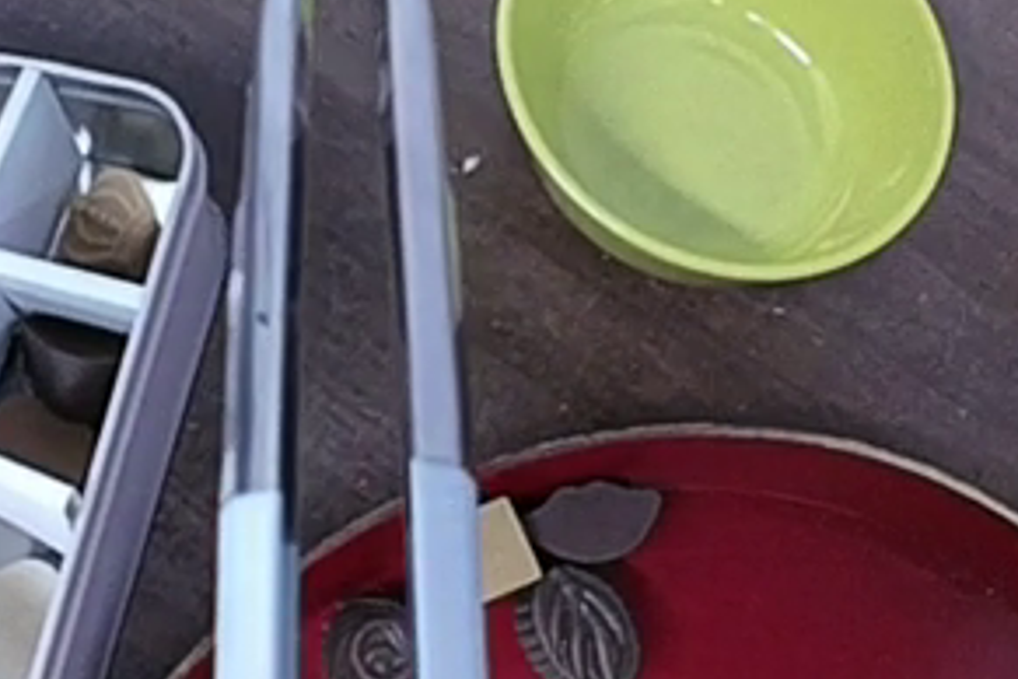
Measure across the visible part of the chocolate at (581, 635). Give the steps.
Actual span ≈ 2.6 cm
Edges: (540, 677), (622, 595)
Span in the image = √((622 − 540)² + (677 − 595)²) = 116 px
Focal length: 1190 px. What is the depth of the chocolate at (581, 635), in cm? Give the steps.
Distance = focal length × actual span / span in the image = 1190 × 2.6 / 116 = 26.7 cm
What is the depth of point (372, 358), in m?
0.295
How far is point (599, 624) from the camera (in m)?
0.256
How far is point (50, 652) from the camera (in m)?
0.223
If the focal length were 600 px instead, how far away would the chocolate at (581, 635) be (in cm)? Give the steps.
Distance = focal length × actual span / span in the image = 600 × 2.6 / 116 = 13.4 cm
